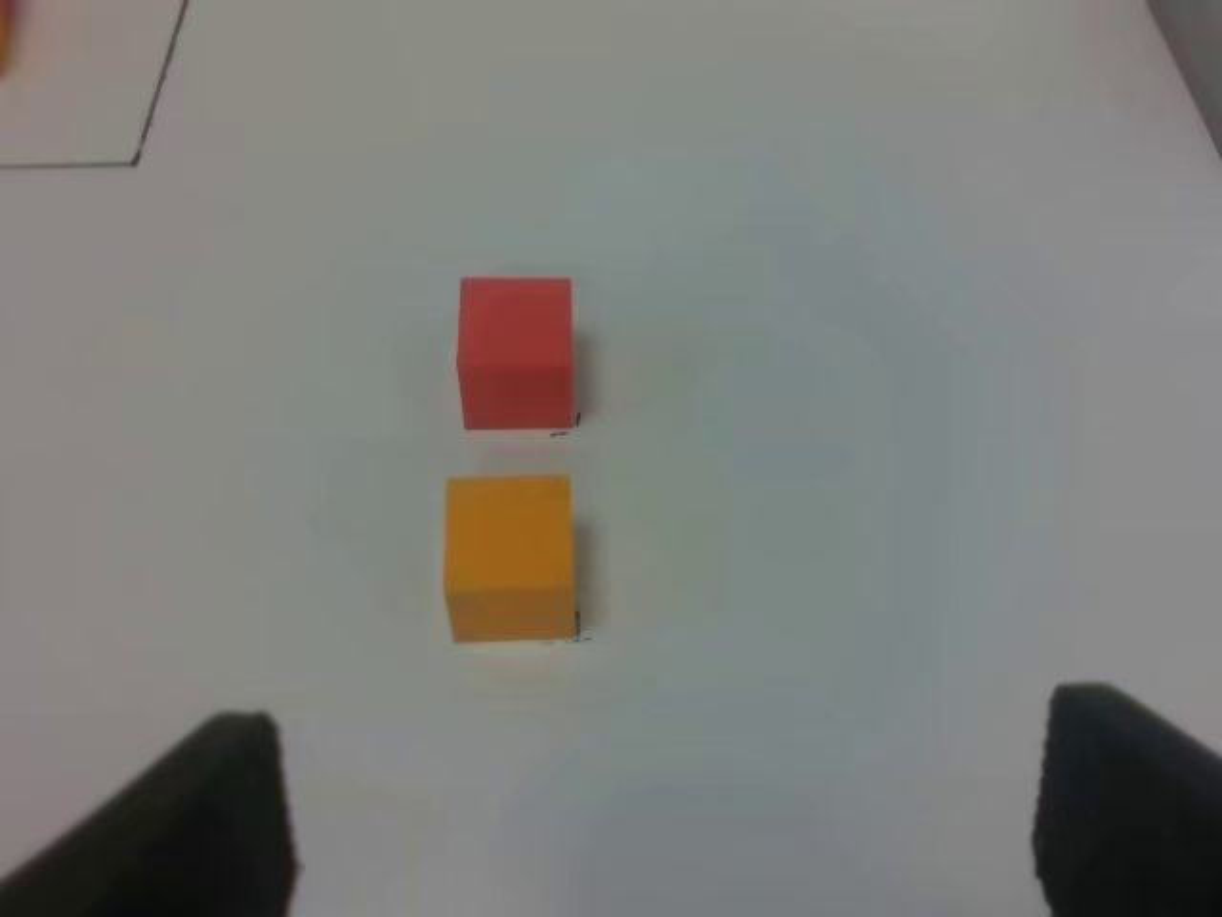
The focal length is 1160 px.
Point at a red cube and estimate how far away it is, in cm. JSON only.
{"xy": [514, 352], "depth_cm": 41.1}
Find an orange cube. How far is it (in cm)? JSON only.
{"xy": [510, 554], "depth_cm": 36.5}
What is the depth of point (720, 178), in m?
0.53
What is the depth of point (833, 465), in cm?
43.6
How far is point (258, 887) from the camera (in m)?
0.11
